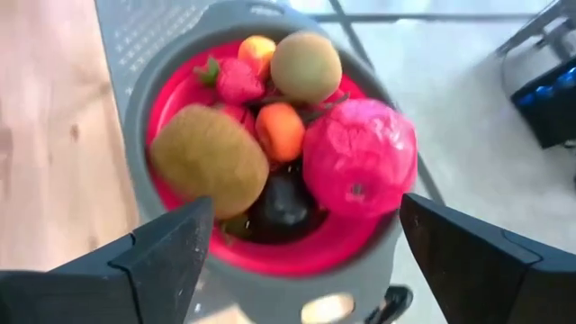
> In this image, is the kiwi seen at (x=209, y=161) narrower than 170 millimeters? (yes/no)
yes
